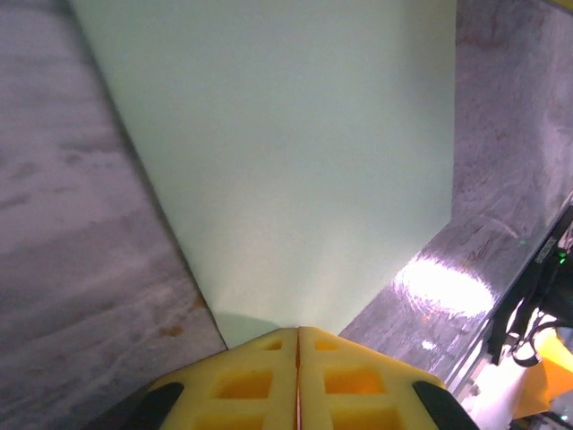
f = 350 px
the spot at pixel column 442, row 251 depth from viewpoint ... 0.151 m
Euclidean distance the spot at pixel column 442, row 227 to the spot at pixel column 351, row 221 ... 0.065 m
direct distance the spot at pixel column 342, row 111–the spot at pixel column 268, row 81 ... 0.023 m
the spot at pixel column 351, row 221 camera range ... 0.095 m
